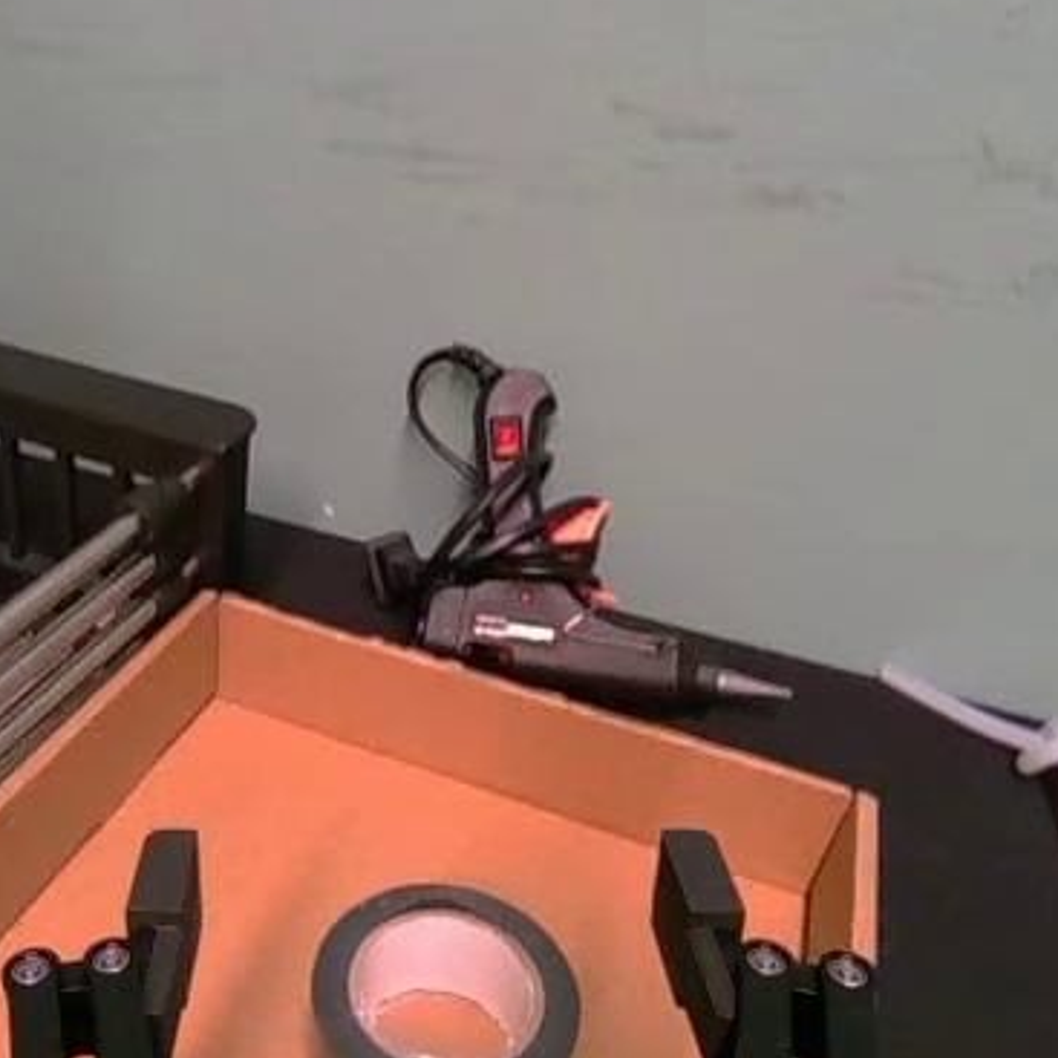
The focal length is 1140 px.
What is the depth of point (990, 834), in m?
0.344
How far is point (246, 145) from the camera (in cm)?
41.2
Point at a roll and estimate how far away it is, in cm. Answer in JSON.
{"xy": [445, 990], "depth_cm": 27.7}
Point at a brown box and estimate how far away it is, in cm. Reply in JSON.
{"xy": [341, 768], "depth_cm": 34.7}
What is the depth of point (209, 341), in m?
0.455
